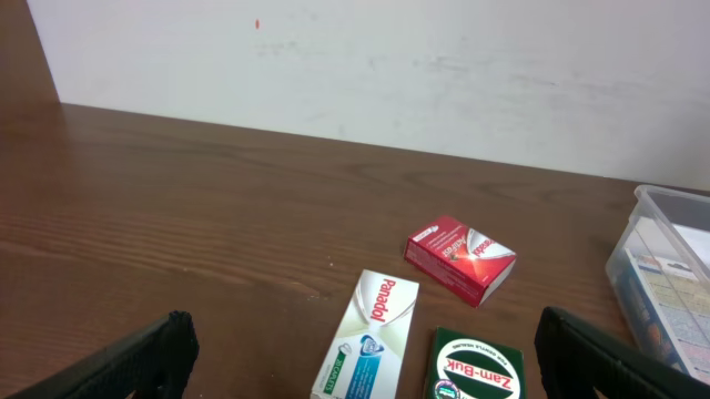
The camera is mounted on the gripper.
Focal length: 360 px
Now find how far pixel x=602, y=218 is from pixel x=169, y=213. (Unit: m) Format: JSON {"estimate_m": 0.554}
From the camera's point of view, is pixel x=156, y=340 more than 0.15m away? Format: JSON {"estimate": false}
Along the viewing direction, how far away is pixel x=342, y=248 (m)? Format: JSON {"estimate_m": 0.378}
From where this photo was taken, how far away is pixel x=478, y=259 (m)? Format: JSON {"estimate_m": 0.339}
Report the depth difference of pixel x=602, y=218 with respect to pixel x=454, y=262. (Unit: m) Format: JSON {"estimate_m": 0.156}
Checking: how far is pixel x=169, y=213 from my camera right now (m)? Format: JSON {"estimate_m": 0.398}
If I'm looking through this camera, how far away is pixel x=449, y=146 (m)? Format: JSON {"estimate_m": 0.604}
